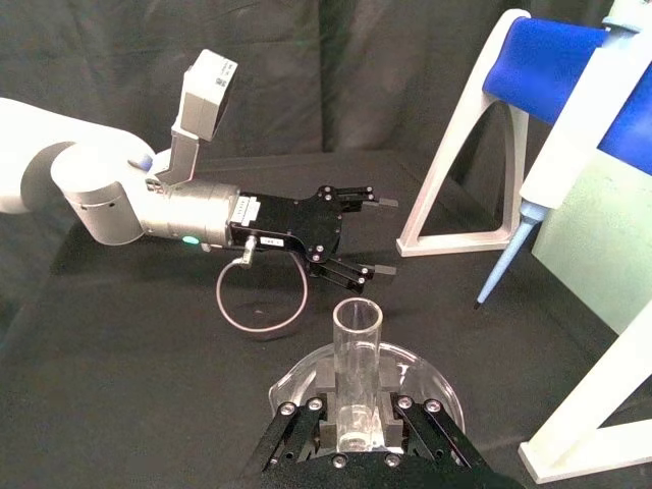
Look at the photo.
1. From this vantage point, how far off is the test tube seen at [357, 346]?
Approximately 13.8 cm.
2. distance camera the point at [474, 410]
Approximately 34.3 cm.
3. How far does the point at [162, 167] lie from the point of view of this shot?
Approximately 31.5 cm.
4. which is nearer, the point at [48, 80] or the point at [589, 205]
The point at [48, 80].
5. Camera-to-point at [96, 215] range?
Approximately 34.5 cm.
